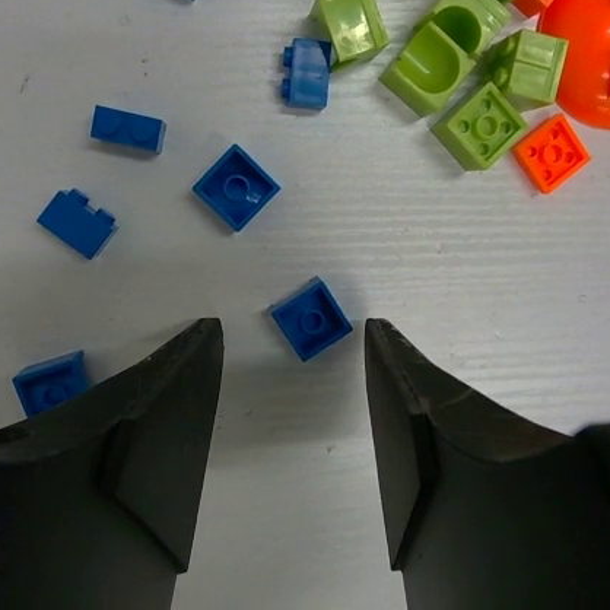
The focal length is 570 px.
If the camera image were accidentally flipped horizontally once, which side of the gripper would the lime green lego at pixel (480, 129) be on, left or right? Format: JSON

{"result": "left"}

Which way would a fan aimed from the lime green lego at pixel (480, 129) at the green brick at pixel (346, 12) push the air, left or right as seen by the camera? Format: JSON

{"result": "left"}

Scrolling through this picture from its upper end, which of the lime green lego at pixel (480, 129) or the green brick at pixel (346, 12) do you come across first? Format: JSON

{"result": "the green brick"}

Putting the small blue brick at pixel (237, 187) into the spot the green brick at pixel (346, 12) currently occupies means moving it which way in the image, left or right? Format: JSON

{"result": "right"}

